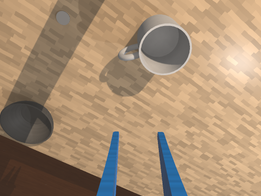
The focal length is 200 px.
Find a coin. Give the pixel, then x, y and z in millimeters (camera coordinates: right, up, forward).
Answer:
(63, 18), at (-119, 141, 348)

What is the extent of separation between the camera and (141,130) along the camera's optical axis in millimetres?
486

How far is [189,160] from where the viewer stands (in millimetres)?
540

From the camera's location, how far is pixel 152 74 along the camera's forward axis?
1.337ft

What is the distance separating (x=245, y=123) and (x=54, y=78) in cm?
45.2

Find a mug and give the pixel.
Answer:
(160, 46)

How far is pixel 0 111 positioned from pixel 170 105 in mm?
386

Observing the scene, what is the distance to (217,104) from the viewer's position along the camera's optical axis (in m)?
0.45

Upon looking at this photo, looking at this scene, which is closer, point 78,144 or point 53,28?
point 53,28

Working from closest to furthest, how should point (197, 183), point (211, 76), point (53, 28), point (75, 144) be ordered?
point (53, 28) < point (211, 76) < point (75, 144) < point (197, 183)

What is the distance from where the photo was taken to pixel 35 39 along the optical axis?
37.0cm

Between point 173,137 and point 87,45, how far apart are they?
301 mm

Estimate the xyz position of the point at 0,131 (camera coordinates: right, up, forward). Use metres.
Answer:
(-0.314, -0.081, 0.486)

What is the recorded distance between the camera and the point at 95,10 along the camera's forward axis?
1.129 ft

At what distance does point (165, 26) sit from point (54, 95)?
0.27m

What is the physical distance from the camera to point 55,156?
0.53m

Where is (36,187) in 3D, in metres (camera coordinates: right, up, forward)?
(-0.818, -0.782, 1.751)

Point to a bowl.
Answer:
(26, 122)

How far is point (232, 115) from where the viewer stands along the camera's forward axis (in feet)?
1.51

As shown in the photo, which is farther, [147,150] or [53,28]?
[147,150]
